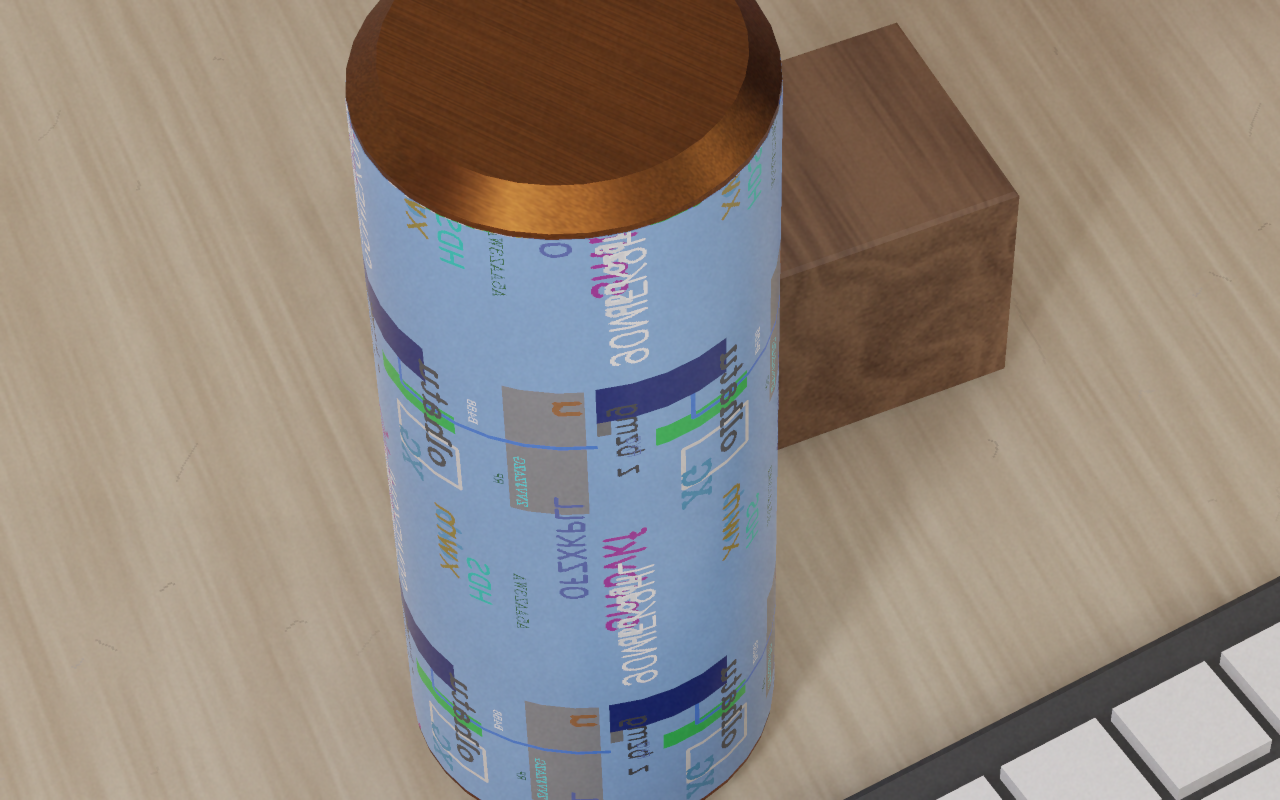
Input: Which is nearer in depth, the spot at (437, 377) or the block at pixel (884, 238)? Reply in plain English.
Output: Of the spot at (437, 377) and the block at pixel (884, 238), nearest the camera position is the spot at (437, 377).
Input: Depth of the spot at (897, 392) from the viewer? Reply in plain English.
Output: In this image, the depth of the spot at (897, 392) is roughly 0.581 meters.
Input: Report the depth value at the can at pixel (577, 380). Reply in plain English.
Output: The can at pixel (577, 380) lies at roughly 0.453 meters from the camera.
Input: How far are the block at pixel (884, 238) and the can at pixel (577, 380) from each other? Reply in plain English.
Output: As the crow flies, the block at pixel (884, 238) to the can at pixel (577, 380) is 0.111 meters.
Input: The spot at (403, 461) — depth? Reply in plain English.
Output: From where the picture was taken, the spot at (403, 461) is about 0.486 meters away.
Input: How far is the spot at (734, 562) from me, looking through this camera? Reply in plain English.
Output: The depth at the spot at (734, 562) is 0.497 meters.
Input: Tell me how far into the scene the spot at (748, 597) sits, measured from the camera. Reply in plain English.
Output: In camera coordinates, the spot at (748, 597) has a depth of 0.507 meters.
